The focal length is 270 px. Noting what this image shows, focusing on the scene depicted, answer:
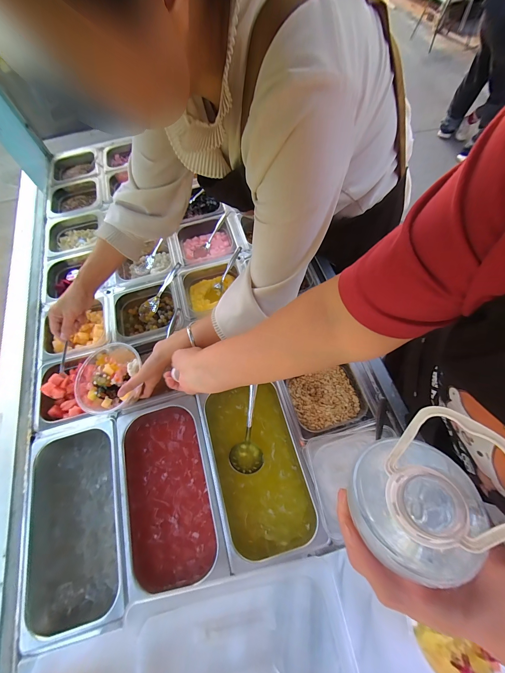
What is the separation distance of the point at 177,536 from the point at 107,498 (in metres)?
0.173

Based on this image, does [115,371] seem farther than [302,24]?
Yes

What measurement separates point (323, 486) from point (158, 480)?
1.064ft

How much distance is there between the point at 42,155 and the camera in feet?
2.895

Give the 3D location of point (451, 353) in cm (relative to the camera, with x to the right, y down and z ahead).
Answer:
(19.1, 1.6, 25.4)

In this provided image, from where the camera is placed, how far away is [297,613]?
395 mm

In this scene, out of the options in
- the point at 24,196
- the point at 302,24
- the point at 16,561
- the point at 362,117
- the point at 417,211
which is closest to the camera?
the point at 417,211

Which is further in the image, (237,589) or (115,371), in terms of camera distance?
(115,371)

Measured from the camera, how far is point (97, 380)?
1.740ft

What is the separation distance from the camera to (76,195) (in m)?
0.907

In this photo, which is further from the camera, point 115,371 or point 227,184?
point 115,371

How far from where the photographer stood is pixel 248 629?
405 millimetres

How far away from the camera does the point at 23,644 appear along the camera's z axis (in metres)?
0.427

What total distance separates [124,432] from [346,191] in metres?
0.611

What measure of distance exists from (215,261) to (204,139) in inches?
15.32

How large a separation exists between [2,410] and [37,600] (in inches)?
14.74

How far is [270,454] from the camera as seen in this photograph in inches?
21.60

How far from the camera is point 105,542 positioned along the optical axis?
0.523m

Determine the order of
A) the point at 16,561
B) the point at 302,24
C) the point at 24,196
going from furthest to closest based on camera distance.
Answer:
the point at 24,196
the point at 16,561
the point at 302,24

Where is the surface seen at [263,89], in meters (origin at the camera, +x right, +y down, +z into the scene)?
(0.010, -0.237, 0.255)

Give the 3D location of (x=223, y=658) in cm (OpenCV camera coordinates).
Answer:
(-4.3, 47.7, 39.2)

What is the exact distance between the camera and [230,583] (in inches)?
16.13

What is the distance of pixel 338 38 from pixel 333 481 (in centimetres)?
60.3
